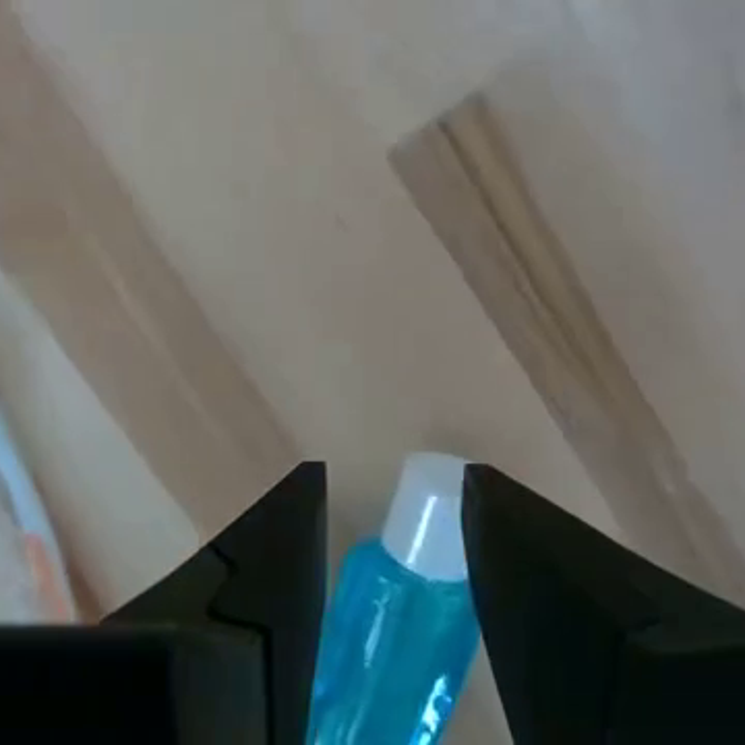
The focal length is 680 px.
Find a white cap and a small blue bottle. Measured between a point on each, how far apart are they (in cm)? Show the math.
White cap: at (421, 530), depth ≈ 14.7 cm
Small blue bottle: at (398, 648), depth ≈ 15.6 cm
Difference in the image plane ≈ 3.0 cm
Depth difference = 15.6 − 14.7 = 0.9 cm
Distance = √(difference in the image plane² + depth difference²) = √(3.0² + 0.9²) = 3.1 cm
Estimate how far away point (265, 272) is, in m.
0.152
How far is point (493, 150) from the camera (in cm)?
13.7
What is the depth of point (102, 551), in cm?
18.0
